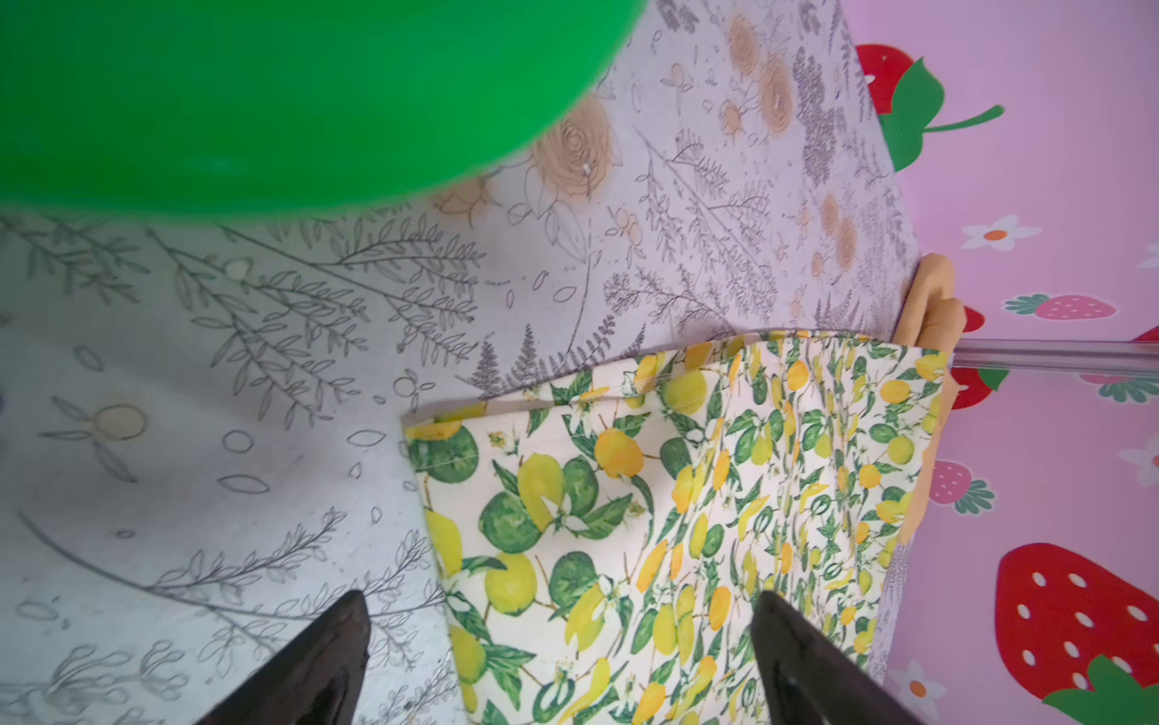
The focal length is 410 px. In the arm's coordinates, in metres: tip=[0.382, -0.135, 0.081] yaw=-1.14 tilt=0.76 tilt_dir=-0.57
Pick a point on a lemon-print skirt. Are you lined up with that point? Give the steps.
Lemon-print skirt: at (646, 489)
Going straight down, the gripper lands at: (464, 520)
Offset right in the image ~ 0.078 m
Offset up in the image ~ -0.004 m
Image right, in the arm's axes = (cos(yaw), sin(yaw)) = (cos(-1.14), sin(-1.14)) = (0.418, -0.909)
Image up, in the arm's axes = (-sin(yaw), cos(yaw)) = (0.909, 0.418)
Move = offset right * image right + offset up * image up = 0.078 * (0.418, -0.909) + (-0.004) * (0.909, 0.418) = (0.029, -0.073) m
New position = tip + move = (0.382, -0.135) + (0.029, -0.073) = (0.411, -0.208) m
Length of the move = sqrt(0.029**2 + (-0.073)**2) = 0.079 m
Lined up (within 0.02 m)? 0.079 >= 0.02, so no
